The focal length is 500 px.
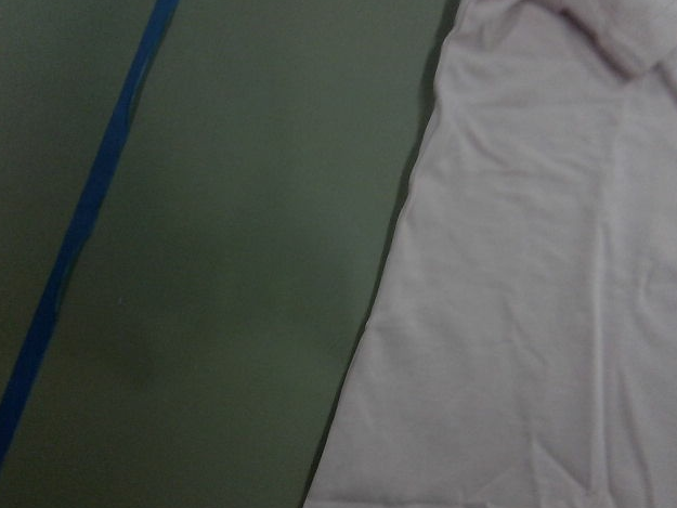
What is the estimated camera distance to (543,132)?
25.6cm

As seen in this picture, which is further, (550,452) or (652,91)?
(652,91)

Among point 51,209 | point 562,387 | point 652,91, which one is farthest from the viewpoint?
point 652,91

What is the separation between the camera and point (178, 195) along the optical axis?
0.763 feet

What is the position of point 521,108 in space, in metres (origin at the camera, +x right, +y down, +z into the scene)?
(0.093, -0.073, 0.255)

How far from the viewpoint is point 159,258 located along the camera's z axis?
229mm

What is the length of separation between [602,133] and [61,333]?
279 mm

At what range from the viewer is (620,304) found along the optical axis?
0.254m

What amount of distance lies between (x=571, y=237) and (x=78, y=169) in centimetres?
23.8

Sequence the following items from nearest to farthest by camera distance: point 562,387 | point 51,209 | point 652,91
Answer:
point 51,209
point 562,387
point 652,91

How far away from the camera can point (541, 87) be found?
0.848ft

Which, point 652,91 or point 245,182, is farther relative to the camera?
point 652,91

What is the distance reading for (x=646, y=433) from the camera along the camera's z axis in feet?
0.814

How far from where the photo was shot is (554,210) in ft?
0.833

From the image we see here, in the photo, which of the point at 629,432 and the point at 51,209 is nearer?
the point at 51,209

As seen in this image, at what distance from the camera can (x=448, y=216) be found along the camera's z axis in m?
0.246

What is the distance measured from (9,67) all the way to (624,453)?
0.344m

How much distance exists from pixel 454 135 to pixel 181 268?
14.5 centimetres

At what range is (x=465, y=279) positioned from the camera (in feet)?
0.805

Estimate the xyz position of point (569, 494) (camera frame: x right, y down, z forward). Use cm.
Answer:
(11.1, 11.6, 24.1)

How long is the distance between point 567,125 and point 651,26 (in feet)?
0.241

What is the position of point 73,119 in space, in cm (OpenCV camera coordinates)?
(-12.1, -6.1, 23.0)

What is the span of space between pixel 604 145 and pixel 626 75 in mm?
42
